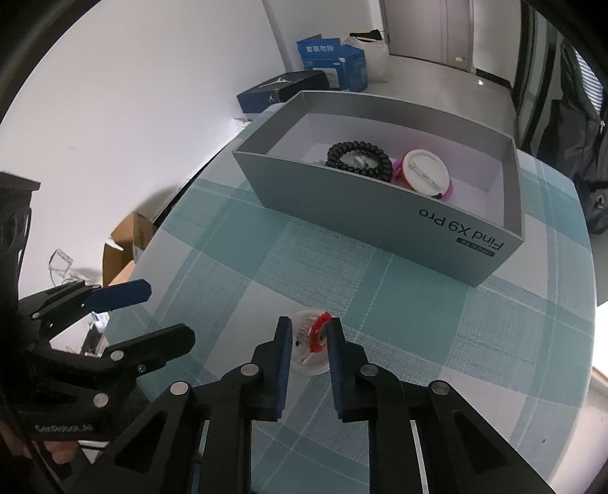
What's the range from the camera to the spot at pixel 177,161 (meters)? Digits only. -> 0.769
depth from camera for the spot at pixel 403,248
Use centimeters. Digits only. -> 14.0
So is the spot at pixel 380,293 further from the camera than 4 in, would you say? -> Yep
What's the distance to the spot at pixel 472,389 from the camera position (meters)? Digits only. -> 0.101
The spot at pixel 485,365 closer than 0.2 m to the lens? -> Yep
